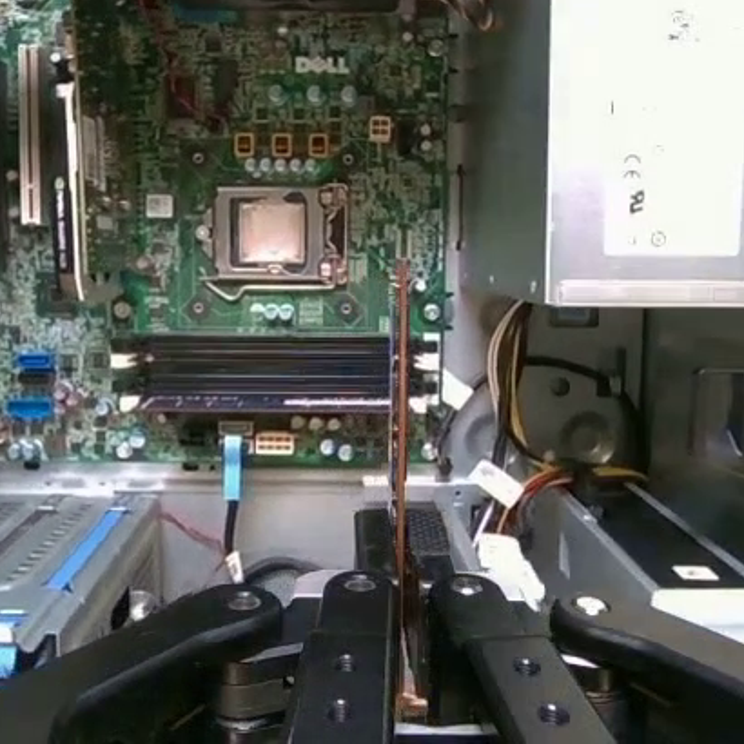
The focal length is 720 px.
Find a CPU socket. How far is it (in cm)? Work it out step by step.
Location: (267, 236)
Edge pixels: (202, 242), (345, 242)
Size in pixels = 345 - 202 = 143 px
Physical size: about 7.2 cm
Depth = focal length * physical size / size in pixels = 720 * 7.2 / 143 = 36.3 cm
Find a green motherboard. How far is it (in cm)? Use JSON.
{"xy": [262, 149], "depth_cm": 35.8}
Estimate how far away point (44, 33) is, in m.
0.35
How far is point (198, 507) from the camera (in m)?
0.39
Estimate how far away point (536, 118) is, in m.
0.23
